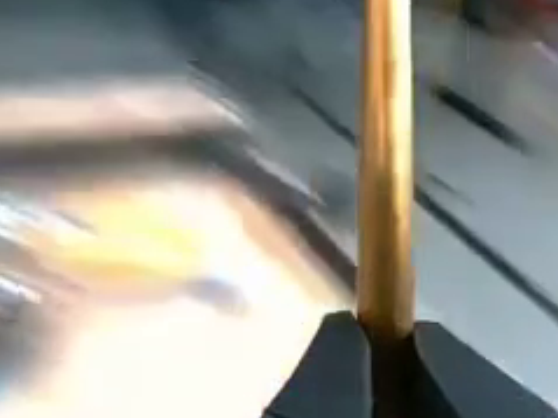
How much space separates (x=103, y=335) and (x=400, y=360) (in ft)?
1.337

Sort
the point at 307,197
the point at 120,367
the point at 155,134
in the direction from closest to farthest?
the point at 120,367 → the point at 307,197 → the point at 155,134

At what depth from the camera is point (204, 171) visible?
677 mm

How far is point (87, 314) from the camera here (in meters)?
0.490

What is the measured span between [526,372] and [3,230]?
160.6 cm

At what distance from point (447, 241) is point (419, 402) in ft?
7.779

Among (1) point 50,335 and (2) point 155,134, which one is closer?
(1) point 50,335

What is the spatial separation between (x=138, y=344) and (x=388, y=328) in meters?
0.393

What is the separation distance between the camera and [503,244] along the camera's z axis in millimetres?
2440

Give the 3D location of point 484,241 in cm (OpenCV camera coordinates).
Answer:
(67.4, 10.7, 242.3)

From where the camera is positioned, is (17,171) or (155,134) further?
(155,134)

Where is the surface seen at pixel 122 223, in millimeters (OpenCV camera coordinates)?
(-118, 11, 584)

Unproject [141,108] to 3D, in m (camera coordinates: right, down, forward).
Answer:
(-0.133, -0.098, 0.753)

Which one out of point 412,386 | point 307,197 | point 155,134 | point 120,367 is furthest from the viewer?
point 155,134

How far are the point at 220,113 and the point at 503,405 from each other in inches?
27.66

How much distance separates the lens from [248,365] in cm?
46.5

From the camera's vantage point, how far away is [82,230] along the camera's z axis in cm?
56.8

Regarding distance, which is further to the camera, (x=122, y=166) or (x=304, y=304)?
(x=122, y=166)

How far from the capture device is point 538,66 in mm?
4188

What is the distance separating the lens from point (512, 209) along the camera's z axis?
2.682 meters

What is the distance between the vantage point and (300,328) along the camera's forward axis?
503mm

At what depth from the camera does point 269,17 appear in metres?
3.668

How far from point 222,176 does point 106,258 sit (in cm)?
16.4
